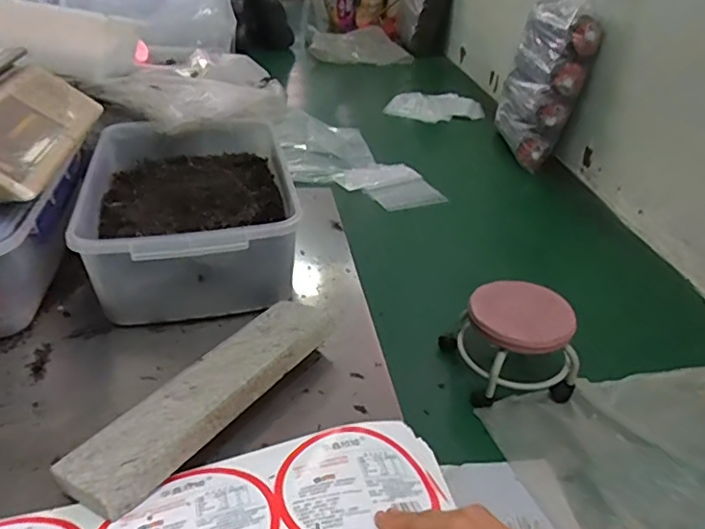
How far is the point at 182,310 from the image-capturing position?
2.541 ft

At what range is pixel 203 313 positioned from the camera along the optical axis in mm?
787

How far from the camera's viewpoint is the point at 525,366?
1502mm

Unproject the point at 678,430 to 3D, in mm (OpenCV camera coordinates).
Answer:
(820, 416, 1433)

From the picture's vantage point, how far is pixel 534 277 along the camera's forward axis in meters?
2.28

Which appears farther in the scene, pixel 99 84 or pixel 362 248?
pixel 362 248

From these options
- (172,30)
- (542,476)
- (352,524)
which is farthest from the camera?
(172,30)

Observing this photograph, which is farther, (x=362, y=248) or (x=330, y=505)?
(x=362, y=248)

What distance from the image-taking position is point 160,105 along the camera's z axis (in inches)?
39.78

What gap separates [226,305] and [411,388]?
912mm

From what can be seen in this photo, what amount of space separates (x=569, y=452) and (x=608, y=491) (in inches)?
5.02

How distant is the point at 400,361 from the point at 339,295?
870 millimetres

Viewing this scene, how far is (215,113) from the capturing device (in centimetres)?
104.2

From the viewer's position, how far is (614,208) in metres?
2.60

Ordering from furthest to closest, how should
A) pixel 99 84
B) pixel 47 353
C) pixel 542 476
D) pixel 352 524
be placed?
pixel 542 476 > pixel 99 84 > pixel 47 353 > pixel 352 524

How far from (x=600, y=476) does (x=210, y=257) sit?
1086mm

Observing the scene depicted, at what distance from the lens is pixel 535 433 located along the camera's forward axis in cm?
144.1

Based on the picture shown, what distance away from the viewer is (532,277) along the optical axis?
2276 millimetres

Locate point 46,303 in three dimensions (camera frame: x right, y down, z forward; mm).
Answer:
(-435, 55, 810)

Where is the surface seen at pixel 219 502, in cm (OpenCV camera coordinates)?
(-12.1, 21.7, 52.1)

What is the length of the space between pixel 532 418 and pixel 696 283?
0.96 meters

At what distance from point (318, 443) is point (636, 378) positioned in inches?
51.08

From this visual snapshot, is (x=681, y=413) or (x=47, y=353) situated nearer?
(x=47, y=353)
